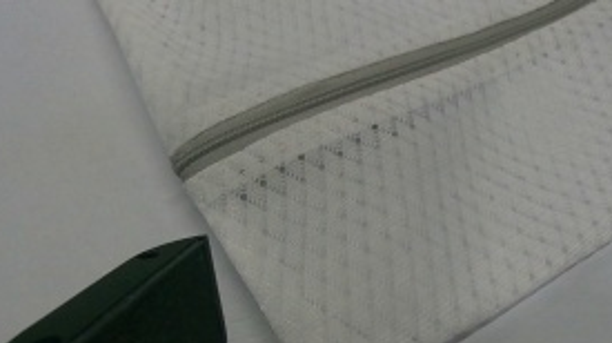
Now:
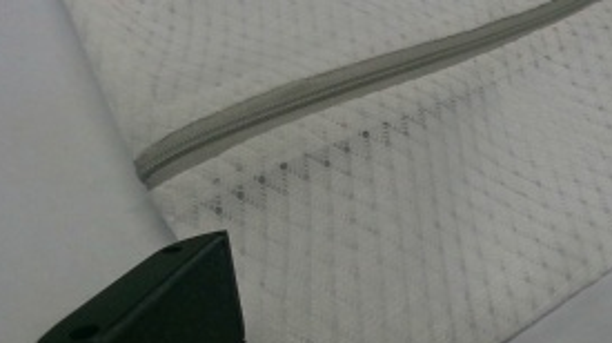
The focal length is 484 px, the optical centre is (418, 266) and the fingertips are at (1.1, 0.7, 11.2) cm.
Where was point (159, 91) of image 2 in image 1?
[192, 96]
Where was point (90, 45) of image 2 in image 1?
[132, 60]
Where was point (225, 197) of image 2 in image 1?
[250, 185]
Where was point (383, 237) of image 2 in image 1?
[391, 216]
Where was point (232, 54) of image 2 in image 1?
[255, 63]
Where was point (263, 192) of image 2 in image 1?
[283, 180]
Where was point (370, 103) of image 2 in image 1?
[379, 100]
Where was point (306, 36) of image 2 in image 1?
[320, 44]
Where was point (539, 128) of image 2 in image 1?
[535, 116]
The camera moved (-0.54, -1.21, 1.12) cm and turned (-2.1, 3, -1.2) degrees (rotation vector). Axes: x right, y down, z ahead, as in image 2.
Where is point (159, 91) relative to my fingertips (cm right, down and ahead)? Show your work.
Same point in image 1: (192, 96)
Lens distortion: small
Without the rotation = (192, 96) rotated by (2.1, -3, 1.2) degrees = (161, 66)
Parallax in y = 66 − 91 = -25 px
Pixels from centre = 66 − 266 = -200 px
Depth = (focal length × move down − pixels from centre × move ahead) / parallax = (484 × (-1.21) − (-200) × 1.12) / (-25) = (-585.64 − (-224)) / (-25) = -361.64 / (-25) = 14.5 cm
Right of the camera = (x − centre x) × depth / focal length = (159 − 418) × 14.5 / 484 = -7.8 cm
Down from the camera = (y − centre y) × depth / focal length = (91 − 266) × 14.5 / 484 = -5.2 cm
From the fingertips = (right, down, depth) − fingertips = (-7.8, -5.2, 14.5) − (1.1, 0.7, 11.2) = (-8.9, -5.9, 3.3) cm
If I closed now, would that point be between the fingertips? no
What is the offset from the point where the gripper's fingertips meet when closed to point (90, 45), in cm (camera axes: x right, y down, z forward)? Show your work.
Same point in image 1: (132, 60)
Lens distortion: small, but the shift is too small to rely on once the turn is undone
Depth ≈ 15.4 cm
Right of the camera ≈ -10.6 cm
Down from the camera ≈ -7.1 cm
From the fingertips = (right, down, depth) − fingertips = (-10.6, -7.1, 15.4) − (1.1, 0.7, 11.2) = (-11.7, -7.8, 4.2) cm
If I closed now, would that point be between the fingertips? no
